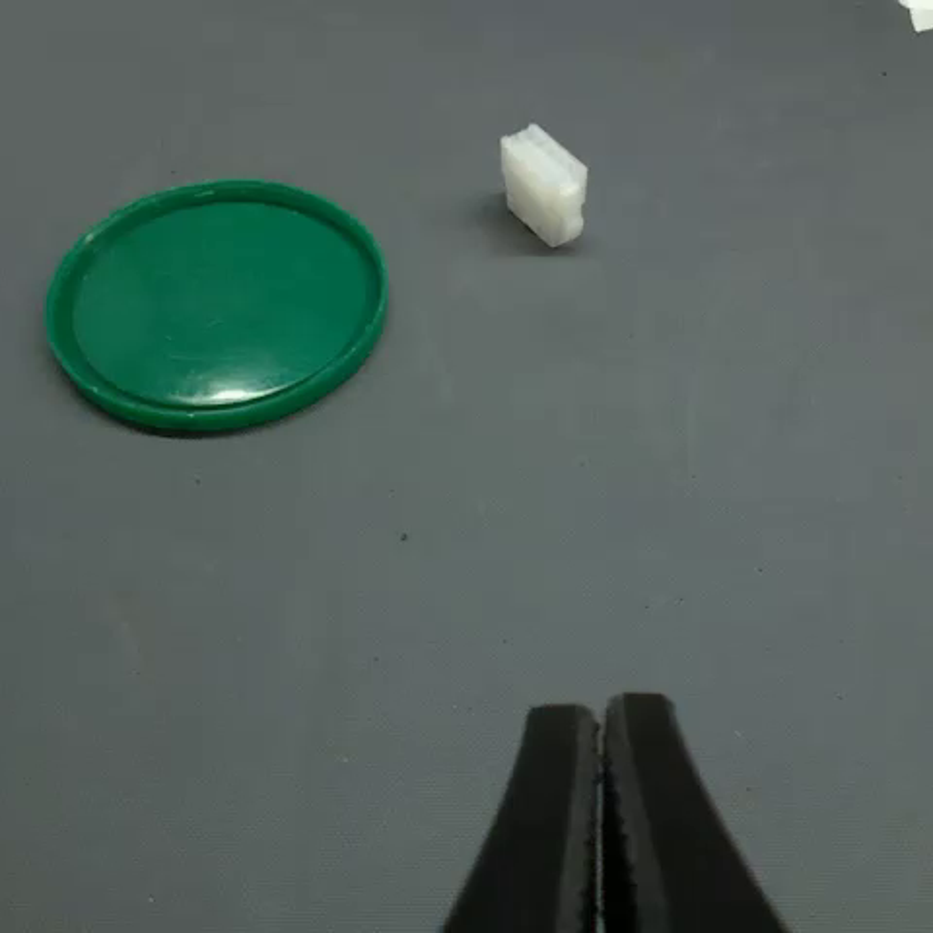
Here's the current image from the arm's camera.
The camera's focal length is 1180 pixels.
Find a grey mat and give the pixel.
(797, 488)
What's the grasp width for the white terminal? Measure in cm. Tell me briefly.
The white terminal is roughly 3.3 cm across.
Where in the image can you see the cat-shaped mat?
I don't see any cat-shaped mat in this image.
